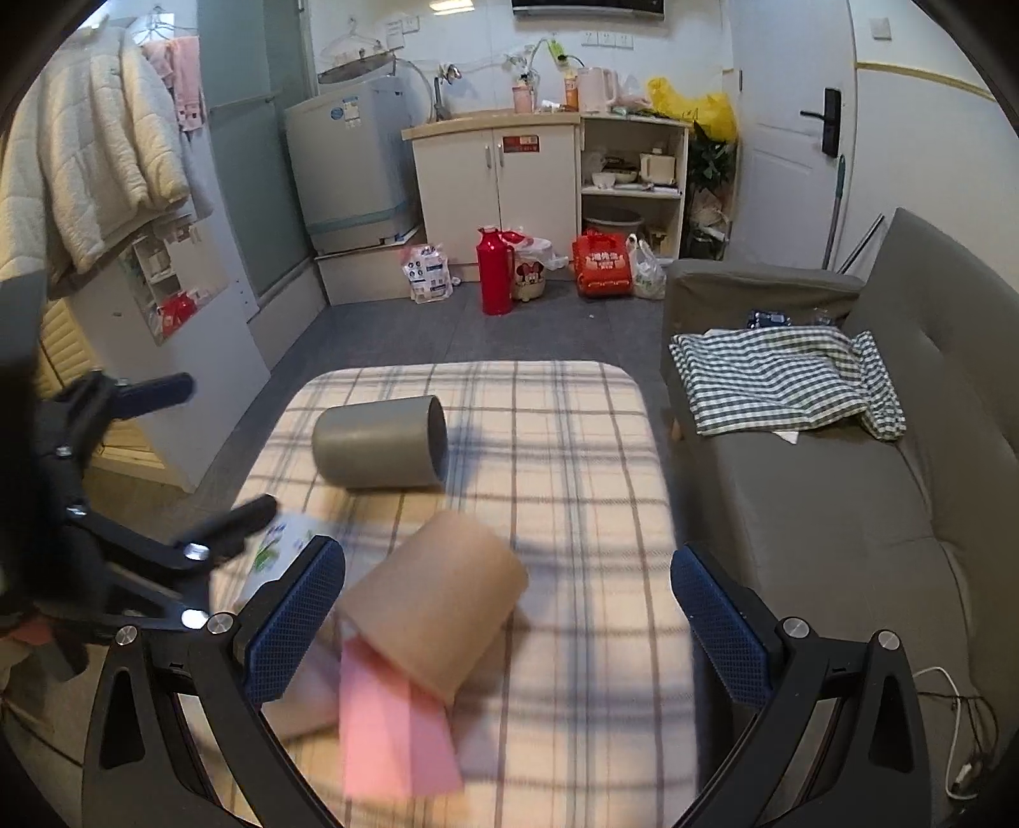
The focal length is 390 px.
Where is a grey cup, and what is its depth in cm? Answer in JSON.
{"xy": [381, 443], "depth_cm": 28.1}
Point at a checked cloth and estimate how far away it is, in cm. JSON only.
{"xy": [790, 376], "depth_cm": 62.3}
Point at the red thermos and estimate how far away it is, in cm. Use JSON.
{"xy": [495, 270], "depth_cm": 142.6}
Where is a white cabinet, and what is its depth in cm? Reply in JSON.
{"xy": [497, 172], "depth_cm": 141.2}
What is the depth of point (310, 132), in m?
1.17
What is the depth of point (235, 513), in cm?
12.9
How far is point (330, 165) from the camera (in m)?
1.30
